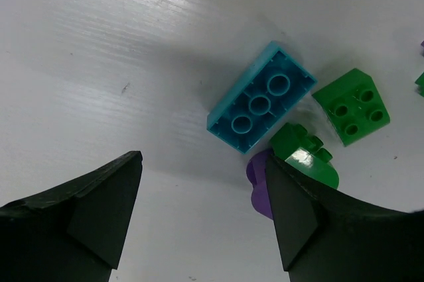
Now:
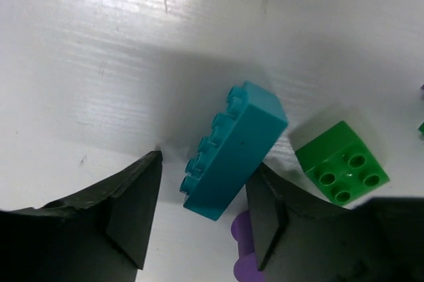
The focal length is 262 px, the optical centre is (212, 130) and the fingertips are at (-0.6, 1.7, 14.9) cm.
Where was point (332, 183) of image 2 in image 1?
[344, 115]
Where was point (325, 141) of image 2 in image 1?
[340, 83]
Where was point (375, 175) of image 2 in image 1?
[380, 111]
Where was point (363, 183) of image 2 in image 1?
[370, 118]
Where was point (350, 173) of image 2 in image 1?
[360, 106]
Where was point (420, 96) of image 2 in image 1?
[420, 52]
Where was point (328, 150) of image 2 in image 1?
[342, 88]
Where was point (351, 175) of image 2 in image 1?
[360, 108]
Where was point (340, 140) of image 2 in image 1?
[353, 80]
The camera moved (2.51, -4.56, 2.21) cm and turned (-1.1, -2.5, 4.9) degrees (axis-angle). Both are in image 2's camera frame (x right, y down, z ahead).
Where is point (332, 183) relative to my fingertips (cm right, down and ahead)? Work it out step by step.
In image 1: (344, 115)
Lens distortion: small
Without the rotation = (344, 115) rotated by (1.1, 2.5, -4.9) degrees = (357, 98)
Disparity in y = 98 - 183 = -85 px
Pixels from centre = 98 - 130 = -32 px
Depth = (focal length * move down - pixels from centre * move ahead) / disparity = (262 * (-4.56) - (-32) * 2.21) / (-85) = (-1194.72 - (-70.72)) / (-85) = -1124 / (-85) = 13.2 cm
Right of the camera = (x - centre x) * depth / focal length = (332 - 212) * 13.2 / 262 = 6.0 cm
Down from the camera = (y - centre y) * depth / focal length = (183 - 130) * 13.2 / 262 = 2.7 cm
From the fingertips = (right, down, depth) - fingertips = (6.0, 2.7, 13.2) - (-0.6, 1.7, 14.9) = (6.6, 1.0, -1.7) cm
Between the fingers? no
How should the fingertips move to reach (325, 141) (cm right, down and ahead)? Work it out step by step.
In image 1: (340, 83)
Lens distortion: small
Without the rotation = (340, 83) rotated by (1.1, 2.5, -4.9) degrees = (350, 65)
Disparity in y = 65 - 141 = -76 px
Pixels from centre = 65 - 130 = -65 px
Depth = (focal length * move down - pixels from centre * move ahead) / disparity = (262 * (-4.56) - (-65) * 2.21) / (-76) = (-1194.72 - (-143.65)) / (-76) = -1051.07 / (-76) = 13.8 cm
Right of the camera = (x - centre x) * depth / focal length = (325 - 212) * 13.8 / 262 = 6.0 cm
Down from the camera = (y - centre y) * depth / focal length = (141 - 130) * 13.8 / 262 = 0.6 cm
From the fingertips = (right, down, depth) - fingertips = (6.0, 0.6, 13.8) - (-0.6, 1.7, 14.9) = (6.6, -1.1, -1.1) cm
Between the fingers? no
